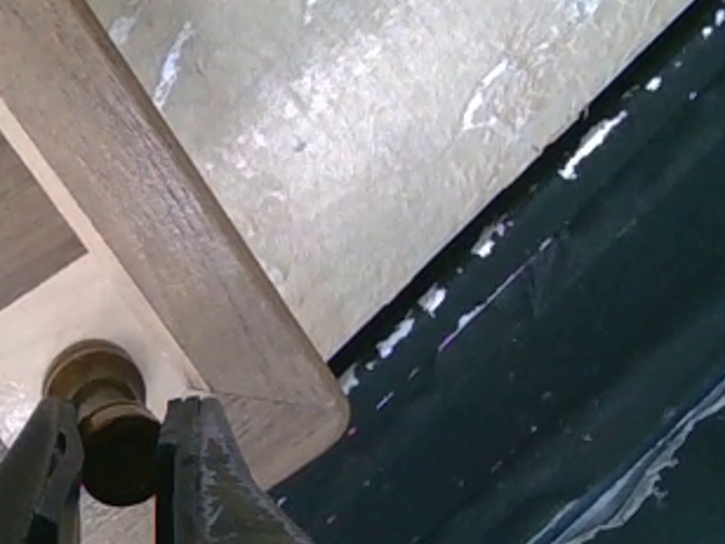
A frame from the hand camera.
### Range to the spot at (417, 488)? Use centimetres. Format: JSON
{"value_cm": 21.6}

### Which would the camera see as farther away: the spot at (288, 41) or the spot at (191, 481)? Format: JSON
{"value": "spot at (288, 41)"}

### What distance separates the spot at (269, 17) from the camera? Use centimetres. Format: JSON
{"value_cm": 18.0}

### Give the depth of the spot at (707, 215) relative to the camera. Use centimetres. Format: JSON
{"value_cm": 21.7}

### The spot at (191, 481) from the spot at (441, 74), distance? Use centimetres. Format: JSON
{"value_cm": 11.1}

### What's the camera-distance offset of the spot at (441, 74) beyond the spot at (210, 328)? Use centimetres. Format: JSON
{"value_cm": 2.6}

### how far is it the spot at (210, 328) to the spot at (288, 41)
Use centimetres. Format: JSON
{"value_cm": 5.5}

